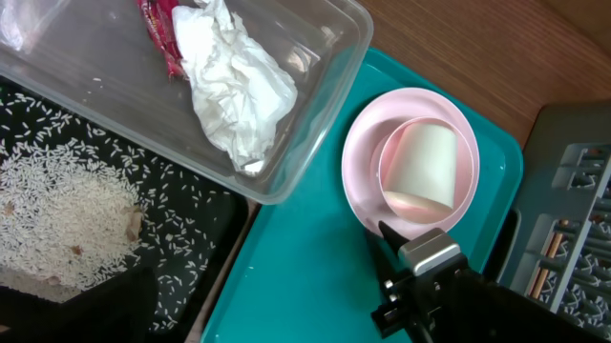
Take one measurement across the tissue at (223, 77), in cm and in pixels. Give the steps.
Actual size ~ 14.1 cm
Opposite edges: (173, 18), (274, 136)
Apparent size = sqrt((274 - 173)**2 + (136 - 18)**2) = 155 px
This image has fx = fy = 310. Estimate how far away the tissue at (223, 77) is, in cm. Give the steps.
Depth = focal length * actual size / apparent size = 310 * 14.1 / 155 = 28.2 cm
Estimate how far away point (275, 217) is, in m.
0.351
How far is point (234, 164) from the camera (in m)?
0.307
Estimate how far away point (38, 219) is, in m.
0.293
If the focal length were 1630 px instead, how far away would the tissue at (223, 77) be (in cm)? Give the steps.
Depth = focal length * actual size / apparent size = 1630 * 14.1 / 155 = 148.3 cm
